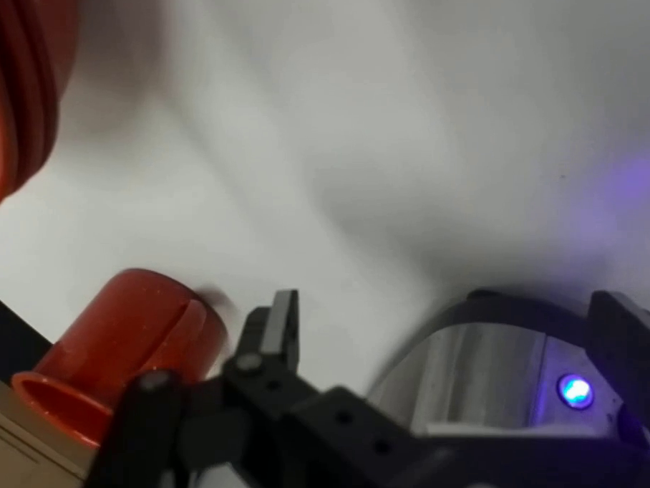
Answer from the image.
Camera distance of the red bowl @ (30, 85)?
14.3 cm
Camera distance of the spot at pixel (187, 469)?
10.8 cm
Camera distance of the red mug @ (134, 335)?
27.8 cm
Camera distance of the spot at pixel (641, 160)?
15.2 cm
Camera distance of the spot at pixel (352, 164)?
19.5 cm
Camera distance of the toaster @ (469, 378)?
17.6 cm
